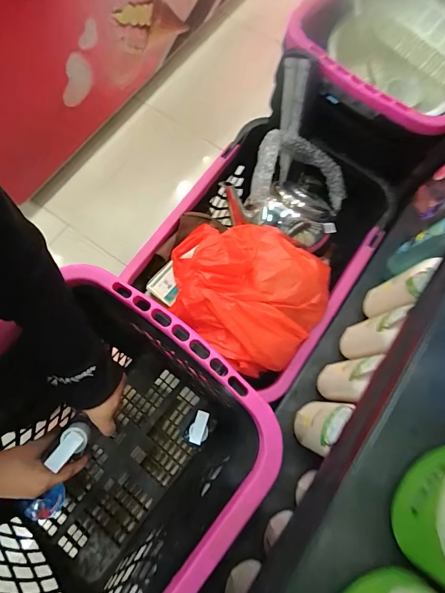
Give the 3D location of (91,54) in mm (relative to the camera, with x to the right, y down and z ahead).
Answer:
(-399, -733, 1010)

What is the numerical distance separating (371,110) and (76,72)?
86.1 centimetres

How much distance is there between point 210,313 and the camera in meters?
0.587

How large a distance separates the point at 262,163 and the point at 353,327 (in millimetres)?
359

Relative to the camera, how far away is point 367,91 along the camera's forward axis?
0.613 m

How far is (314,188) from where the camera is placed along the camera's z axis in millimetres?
685

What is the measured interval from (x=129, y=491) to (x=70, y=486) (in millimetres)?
148

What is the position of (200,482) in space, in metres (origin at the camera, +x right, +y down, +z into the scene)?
(-0.055, 0.455, 0.805)

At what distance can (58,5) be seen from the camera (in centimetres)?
85.4

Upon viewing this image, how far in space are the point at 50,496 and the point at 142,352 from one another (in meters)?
0.376

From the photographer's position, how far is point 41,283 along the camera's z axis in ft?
1.337

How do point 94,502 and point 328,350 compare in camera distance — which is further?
point 94,502

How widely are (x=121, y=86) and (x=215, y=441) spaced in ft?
4.037

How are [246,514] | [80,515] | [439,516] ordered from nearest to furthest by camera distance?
[439,516] → [246,514] → [80,515]

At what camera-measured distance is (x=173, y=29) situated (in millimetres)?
1239

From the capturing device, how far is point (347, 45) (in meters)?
0.769

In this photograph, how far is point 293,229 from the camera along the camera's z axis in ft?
2.236

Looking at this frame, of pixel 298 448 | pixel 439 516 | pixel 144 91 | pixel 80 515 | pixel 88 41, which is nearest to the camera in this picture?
pixel 439 516

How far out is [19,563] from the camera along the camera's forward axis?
63.3 centimetres

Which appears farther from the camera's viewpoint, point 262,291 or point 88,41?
point 88,41

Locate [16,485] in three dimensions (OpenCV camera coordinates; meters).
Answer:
(-0.257, 0.237, 0.403)

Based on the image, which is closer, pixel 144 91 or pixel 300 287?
pixel 300 287

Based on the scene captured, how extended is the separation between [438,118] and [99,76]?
3.289ft
